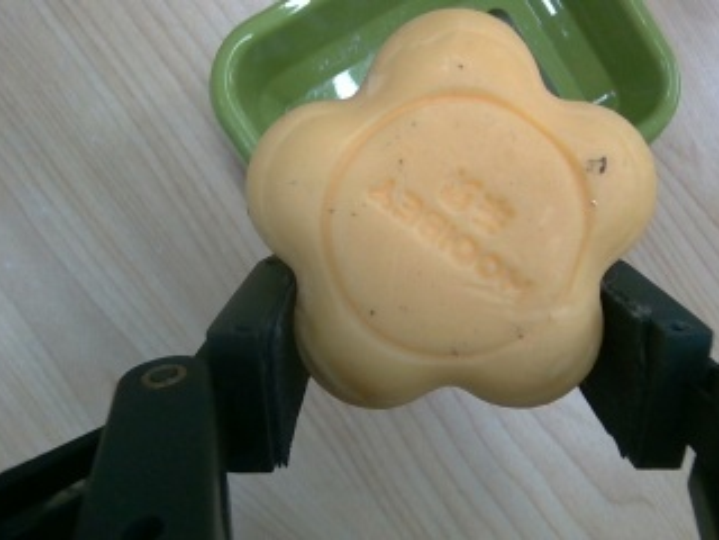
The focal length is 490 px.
Input: Would the yellow flower-shaped soap bar go between two walls 100 mm apart? Return a boolean.
Output: true
Input: What is the Euclidean distance between the green soap dish at x=293, y=57 and the yellow flower-shaped soap bar at x=452, y=190? Answer in millimetres. Number only.
Output: 100
Input: closer one? the green soap dish / the yellow flower-shaped soap bar
Output: yellow flower-shaped soap bar
